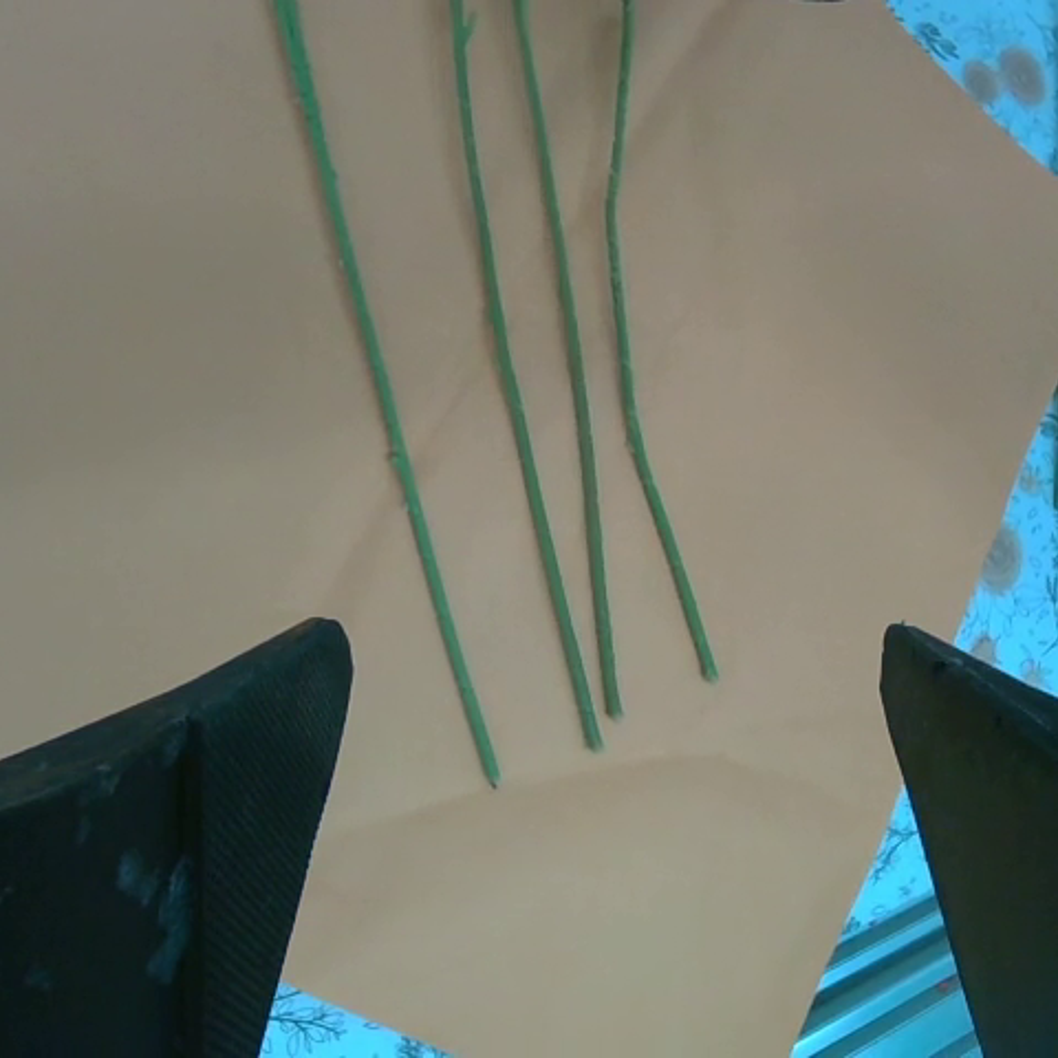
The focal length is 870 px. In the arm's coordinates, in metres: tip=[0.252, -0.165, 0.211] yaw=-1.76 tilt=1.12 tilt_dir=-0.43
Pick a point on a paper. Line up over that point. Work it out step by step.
Paper: at (150, 479)
Going straight down, the gripper lands at: (391, 674)
Offset right in the image ≈ -0.088 m
Offset up in the image ≈ 0.066 m
Image right, in the arm's axes = (cos(yaw), sin(yaw)) = (cos(-1.76), sin(-1.76)) = (-0.188, -0.982)
Image up, in the arm's axes = (-sin(yaw), cos(yaw)) = (0.982, -0.188)
Move = offset right × image right + offset up × image up = -0.088 × (-0.188, -0.982) + 0.066 × (0.982, -0.188) = (0.081, 0.074) m
New position = tip + move = (0.252, -0.165) + (0.081, 0.074) = (0.333, -0.091) m
Length of the move = √(0.081² + 0.074²) = 0.110 m
Lined up before moving (within 0.02 m)? 0.110 ≥ 0.02, so no
